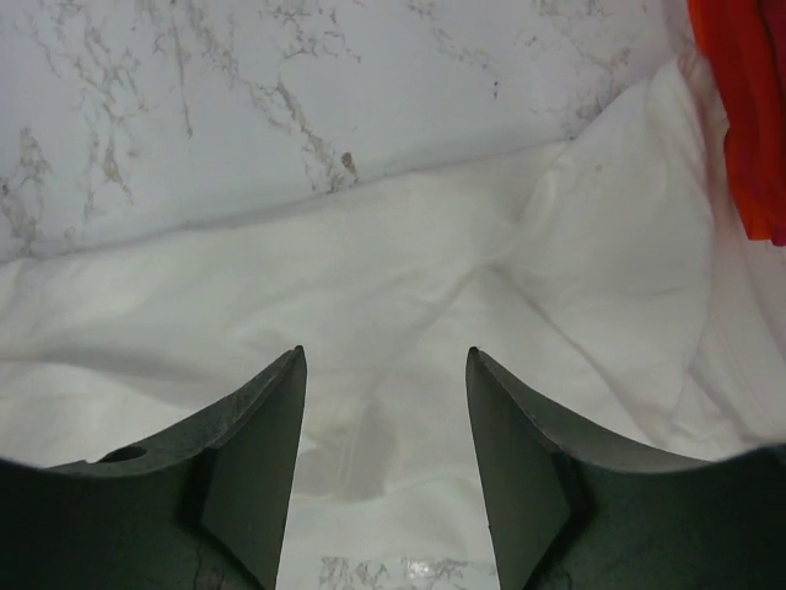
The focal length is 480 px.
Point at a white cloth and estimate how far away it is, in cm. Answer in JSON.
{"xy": [560, 258], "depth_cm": 25.1}
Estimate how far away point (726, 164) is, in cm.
21.8
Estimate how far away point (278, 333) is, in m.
0.303
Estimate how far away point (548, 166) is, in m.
0.253
